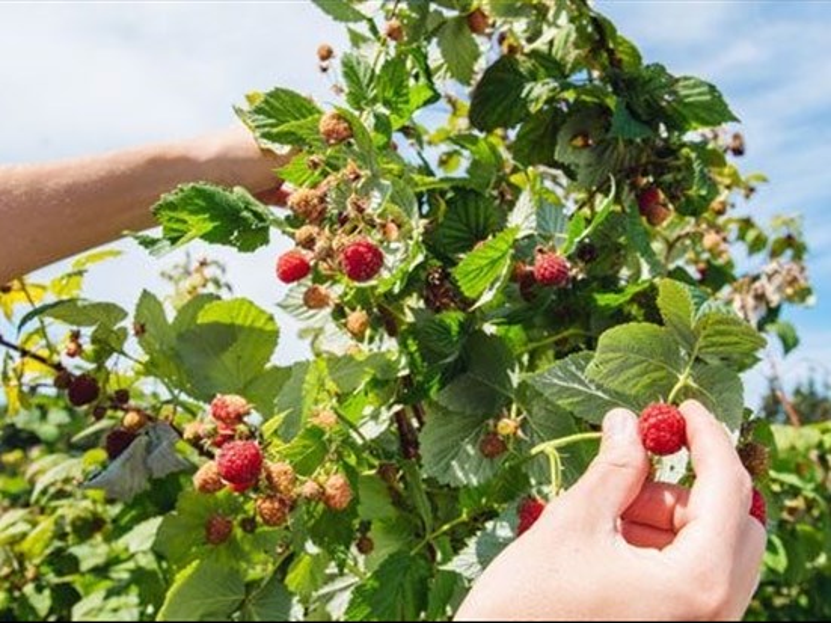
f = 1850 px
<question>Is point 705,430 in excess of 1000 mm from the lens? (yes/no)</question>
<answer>no</answer>
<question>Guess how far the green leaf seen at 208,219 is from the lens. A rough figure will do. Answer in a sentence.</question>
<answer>It's about 831 mm away.</answer>
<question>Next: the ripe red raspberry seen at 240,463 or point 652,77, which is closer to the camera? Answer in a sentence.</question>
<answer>That would be the ripe red raspberry seen at 240,463.</answer>
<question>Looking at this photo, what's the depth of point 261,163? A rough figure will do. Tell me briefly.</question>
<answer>Estimated at 950 mm.</answer>
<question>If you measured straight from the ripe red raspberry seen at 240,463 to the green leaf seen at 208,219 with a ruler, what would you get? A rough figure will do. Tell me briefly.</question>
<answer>About 127 mm.</answer>
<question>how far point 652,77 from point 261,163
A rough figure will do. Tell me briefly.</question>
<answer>Roughly 203 mm in a straight line.</answer>
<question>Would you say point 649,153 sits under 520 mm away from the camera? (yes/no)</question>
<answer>no</answer>
